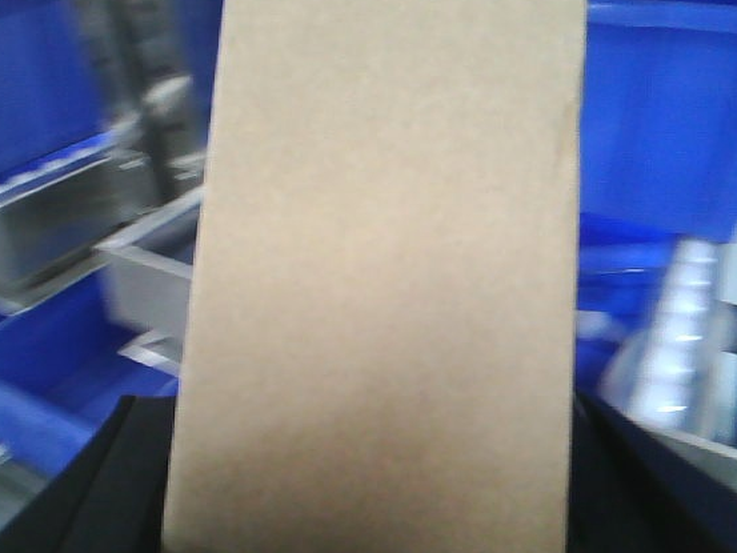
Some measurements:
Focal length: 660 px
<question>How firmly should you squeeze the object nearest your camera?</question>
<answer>I should squeeze it only as firmly as needed to keep hold of it, since it looks like it could dent or crush.</answer>
<question>Range to the spot at (268, 155)? No need to be exact.</question>
<answer>~8 cm.</answer>
<question>depth of the cardboard box at (385, 265)
No need to be exact.</question>
<answer>~8 cm.</answer>
<question>If I drew a straight line from the spot at (215, 203) to the cardboard box at (385, 265), how long would it be? No need to be exact.</question>
<answer>~2 cm.</answer>
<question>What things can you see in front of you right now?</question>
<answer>I can see a plain tan object up close, with blurry blue and grey containers behind it.</answer>
<question>What's the z-distance of the spot at (425, 21) from the camera? No need to be exact.</question>
<answer>~9 cm.</answer>
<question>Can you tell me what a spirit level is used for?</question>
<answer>A spirit level is used to check whether a surface is perfectly horizontal or vertical.</answer>
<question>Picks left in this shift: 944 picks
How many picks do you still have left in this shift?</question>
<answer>I have 944 picks left in this shift.</answer>
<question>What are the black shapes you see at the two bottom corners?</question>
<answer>They look like the fingers of my gripper.</answer>
